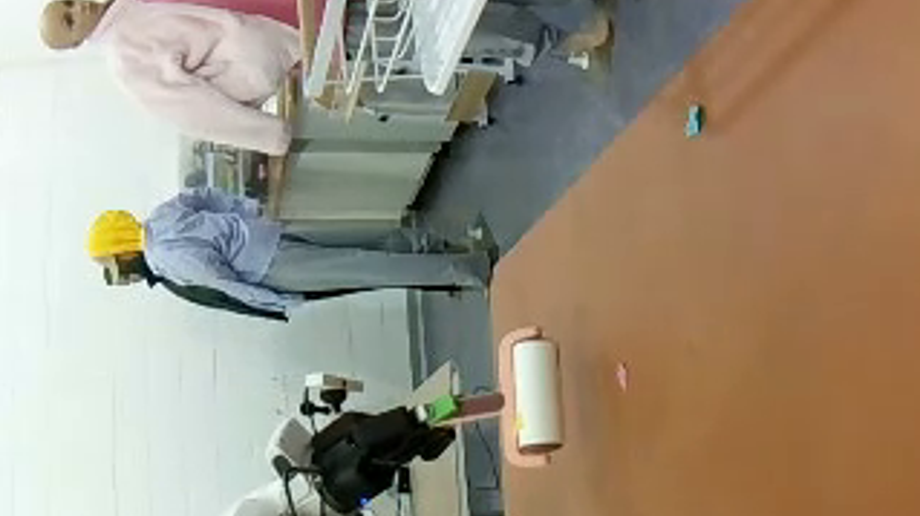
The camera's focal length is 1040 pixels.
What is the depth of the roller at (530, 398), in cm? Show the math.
Real span ≈ 13.4 cm
Edges: (527, 327), (534, 465)
Apparent span = √((534 − 527)² + (465 − 327)²) = 138 px
Depth = focal length × real span / apparent span = 1040 × 13.4 / 138 = 101.0 cm
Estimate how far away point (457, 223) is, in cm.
468.3
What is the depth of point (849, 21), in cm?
57.9
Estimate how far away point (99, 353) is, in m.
3.78
